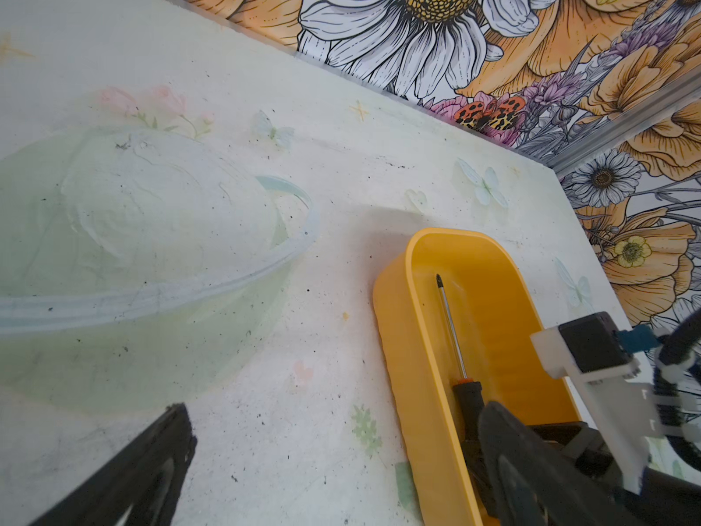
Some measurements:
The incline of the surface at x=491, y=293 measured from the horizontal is 87°.
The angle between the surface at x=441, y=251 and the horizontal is 81°.
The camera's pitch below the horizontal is 50°.
